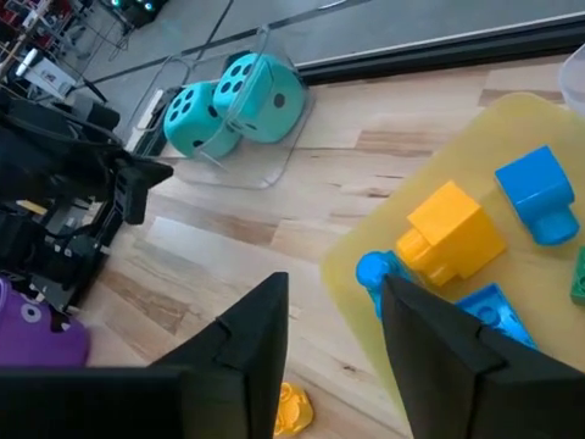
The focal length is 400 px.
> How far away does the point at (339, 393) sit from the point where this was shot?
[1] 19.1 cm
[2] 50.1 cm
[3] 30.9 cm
[3]
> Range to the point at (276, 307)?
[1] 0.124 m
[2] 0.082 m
[2]
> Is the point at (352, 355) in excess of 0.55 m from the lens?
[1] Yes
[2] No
[2]
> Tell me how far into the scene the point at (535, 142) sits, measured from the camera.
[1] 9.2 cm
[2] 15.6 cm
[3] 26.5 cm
[3]
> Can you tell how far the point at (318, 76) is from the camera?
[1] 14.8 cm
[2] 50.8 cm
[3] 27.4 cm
[2]
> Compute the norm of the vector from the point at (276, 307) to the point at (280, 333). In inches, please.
0.3 in
